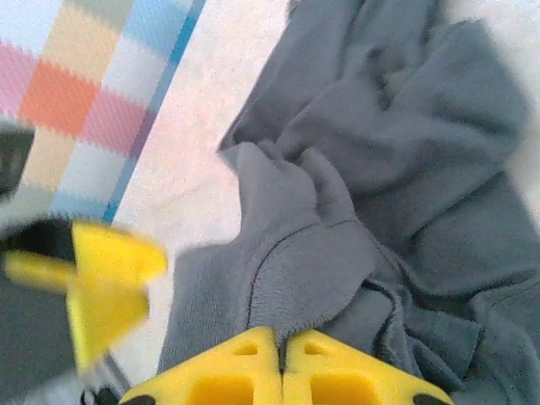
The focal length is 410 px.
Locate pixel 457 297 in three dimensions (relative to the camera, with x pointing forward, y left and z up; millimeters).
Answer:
(257, -119, -60)

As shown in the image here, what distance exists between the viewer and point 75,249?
258mm

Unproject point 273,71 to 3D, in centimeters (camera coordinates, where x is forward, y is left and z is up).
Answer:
(36.7, -0.3, 11.9)

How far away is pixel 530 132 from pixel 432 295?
0.140 m

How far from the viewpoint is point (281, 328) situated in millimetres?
89

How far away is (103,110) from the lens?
2.079 feet

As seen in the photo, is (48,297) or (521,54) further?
(521,54)

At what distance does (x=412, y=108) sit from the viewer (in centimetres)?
29.9

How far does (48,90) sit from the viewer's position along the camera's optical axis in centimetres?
57.4

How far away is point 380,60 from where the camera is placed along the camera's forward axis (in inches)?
13.31

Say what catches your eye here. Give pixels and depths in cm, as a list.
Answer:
- crumpled slate-grey cloth t-shirt [414,155]: 28.0 cm

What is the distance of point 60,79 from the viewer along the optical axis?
1.899 ft

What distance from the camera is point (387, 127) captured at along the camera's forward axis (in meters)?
0.297

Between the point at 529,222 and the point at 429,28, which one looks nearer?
the point at 529,222

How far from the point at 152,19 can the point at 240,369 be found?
2.201 ft

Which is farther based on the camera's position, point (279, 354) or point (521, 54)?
point (521, 54)

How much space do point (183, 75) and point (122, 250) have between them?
0.414 metres

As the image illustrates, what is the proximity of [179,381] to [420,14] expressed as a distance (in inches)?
13.76
